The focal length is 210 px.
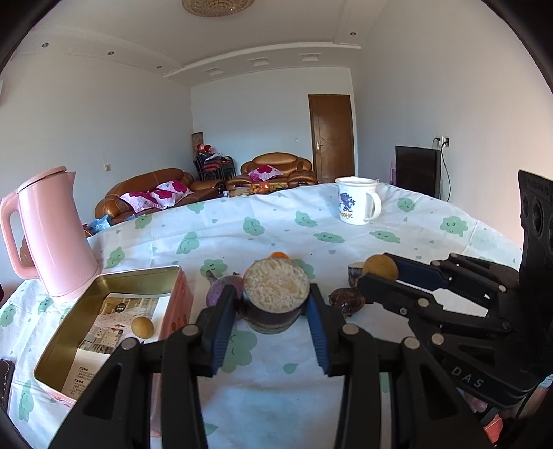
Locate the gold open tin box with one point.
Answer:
(62, 349)

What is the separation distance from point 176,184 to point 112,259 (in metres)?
2.880

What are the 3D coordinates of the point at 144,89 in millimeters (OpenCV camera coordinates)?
(-2148, -2499, 2463)

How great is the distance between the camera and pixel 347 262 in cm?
30.5

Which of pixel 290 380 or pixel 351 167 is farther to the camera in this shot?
pixel 351 167

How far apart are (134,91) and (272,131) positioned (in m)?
2.821

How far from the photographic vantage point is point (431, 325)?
0.078m

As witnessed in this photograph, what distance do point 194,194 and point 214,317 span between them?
316.6 centimetres

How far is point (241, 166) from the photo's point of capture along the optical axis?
399.7 cm

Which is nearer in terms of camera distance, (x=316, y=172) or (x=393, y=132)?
(x=393, y=132)

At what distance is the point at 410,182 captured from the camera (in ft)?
4.985

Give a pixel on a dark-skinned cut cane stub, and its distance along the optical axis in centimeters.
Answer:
(275, 296), 10.2 centimeters

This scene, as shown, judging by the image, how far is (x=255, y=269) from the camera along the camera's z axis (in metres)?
0.111

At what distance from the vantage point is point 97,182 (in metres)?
1.967

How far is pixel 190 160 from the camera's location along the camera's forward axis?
4135 millimetres

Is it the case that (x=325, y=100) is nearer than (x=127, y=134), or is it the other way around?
(x=127, y=134)

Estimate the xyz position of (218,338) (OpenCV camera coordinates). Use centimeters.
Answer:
(-2.1, 4.2, 7.8)

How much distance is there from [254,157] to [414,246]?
4268mm

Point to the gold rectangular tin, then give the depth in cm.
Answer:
(114,279), 23.9 cm

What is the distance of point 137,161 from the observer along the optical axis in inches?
104.42
